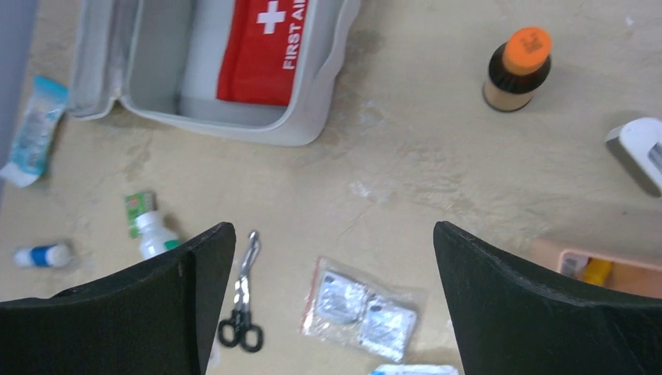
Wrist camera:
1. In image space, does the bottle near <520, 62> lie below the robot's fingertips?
No.
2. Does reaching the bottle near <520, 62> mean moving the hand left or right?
Right, as far as I can tell.
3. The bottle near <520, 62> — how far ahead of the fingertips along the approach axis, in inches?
5.4 in from the fingertips.
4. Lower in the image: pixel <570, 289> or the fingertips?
Pixel <570, 289> is lower in the image.
